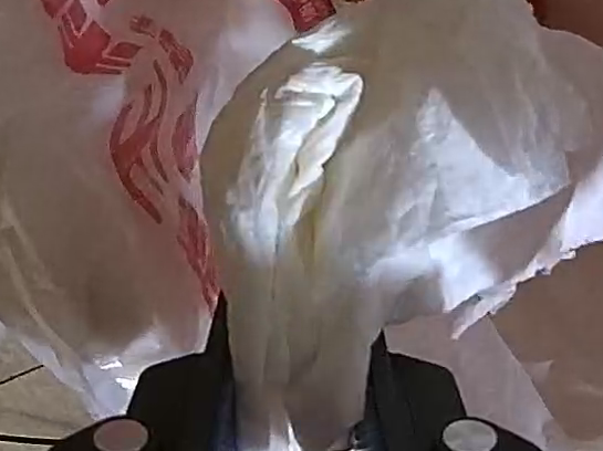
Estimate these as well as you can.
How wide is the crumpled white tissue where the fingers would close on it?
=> 0.052 m.
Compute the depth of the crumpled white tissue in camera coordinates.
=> 0.093 m.
